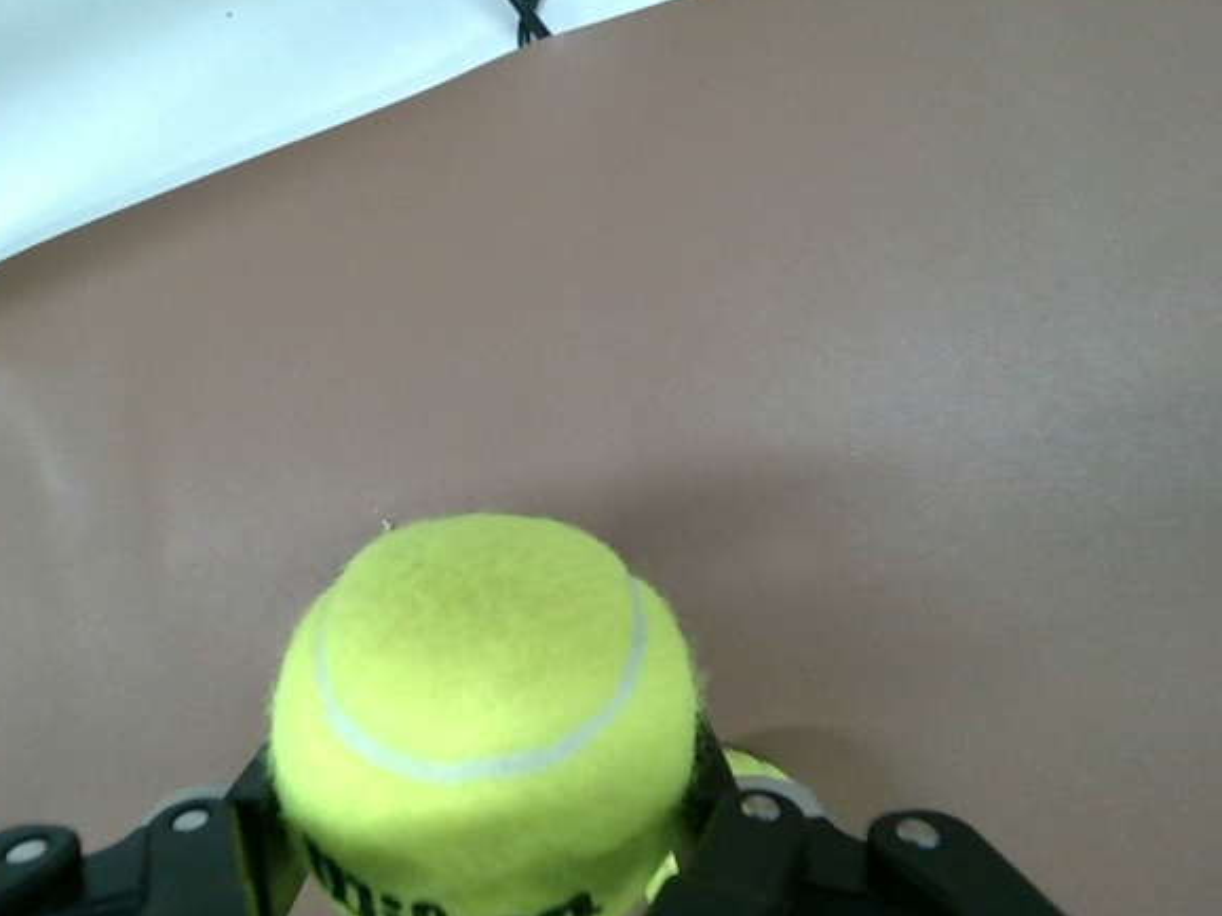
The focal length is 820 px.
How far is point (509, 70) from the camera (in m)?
0.37
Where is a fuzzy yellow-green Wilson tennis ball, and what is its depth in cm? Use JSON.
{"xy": [488, 703], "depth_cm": 10.7}
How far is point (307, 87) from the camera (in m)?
0.41
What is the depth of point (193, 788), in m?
0.41
